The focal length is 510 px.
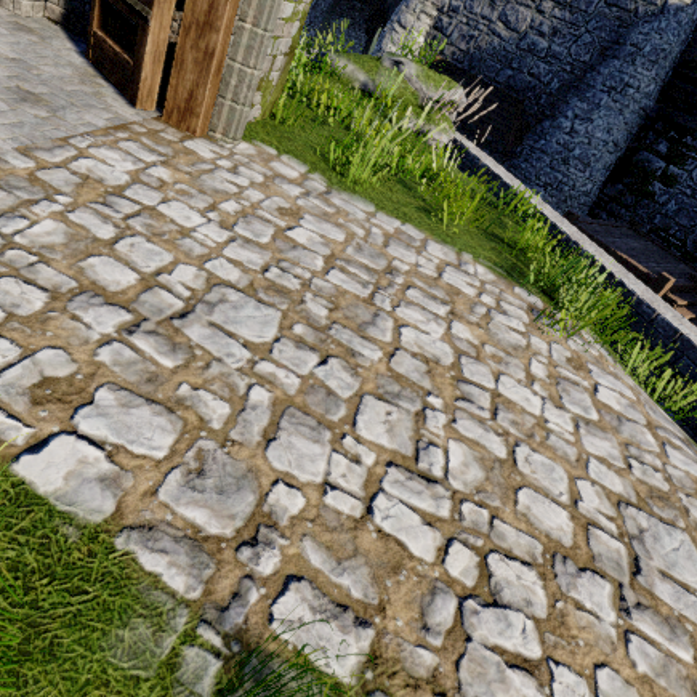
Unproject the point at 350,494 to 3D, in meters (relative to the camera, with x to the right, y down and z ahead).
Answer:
(0.00, 0.67, 2.48)

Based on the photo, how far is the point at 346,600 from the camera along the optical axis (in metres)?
2.10

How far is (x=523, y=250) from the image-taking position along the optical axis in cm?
616

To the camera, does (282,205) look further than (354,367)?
Yes

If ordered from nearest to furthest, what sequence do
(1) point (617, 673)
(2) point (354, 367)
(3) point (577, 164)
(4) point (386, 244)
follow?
1. (1) point (617, 673)
2. (2) point (354, 367)
3. (4) point (386, 244)
4. (3) point (577, 164)

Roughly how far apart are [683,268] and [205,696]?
17556mm

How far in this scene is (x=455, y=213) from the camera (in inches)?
240

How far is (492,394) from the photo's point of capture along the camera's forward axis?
141 inches

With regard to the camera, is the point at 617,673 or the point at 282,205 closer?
the point at 617,673

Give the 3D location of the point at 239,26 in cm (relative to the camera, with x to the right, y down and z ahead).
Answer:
(-101, -299, 445)

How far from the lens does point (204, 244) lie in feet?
11.5

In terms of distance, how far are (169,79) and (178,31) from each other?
461 mm

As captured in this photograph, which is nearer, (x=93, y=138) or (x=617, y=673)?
(x=617, y=673)

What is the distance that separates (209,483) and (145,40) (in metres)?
4.26

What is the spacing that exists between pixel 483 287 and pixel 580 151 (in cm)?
1493

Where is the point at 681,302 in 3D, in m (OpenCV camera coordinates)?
(8.23, -1.23, 13.44)

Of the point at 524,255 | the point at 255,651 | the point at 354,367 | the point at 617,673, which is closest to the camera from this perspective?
the point at 255,651

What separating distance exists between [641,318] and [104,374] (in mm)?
6614

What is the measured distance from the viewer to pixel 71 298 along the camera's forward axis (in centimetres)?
260

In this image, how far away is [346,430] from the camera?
9.09 feet

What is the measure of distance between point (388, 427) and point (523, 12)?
20.2m

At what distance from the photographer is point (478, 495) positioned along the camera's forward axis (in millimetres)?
2806

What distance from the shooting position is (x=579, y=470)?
335cm
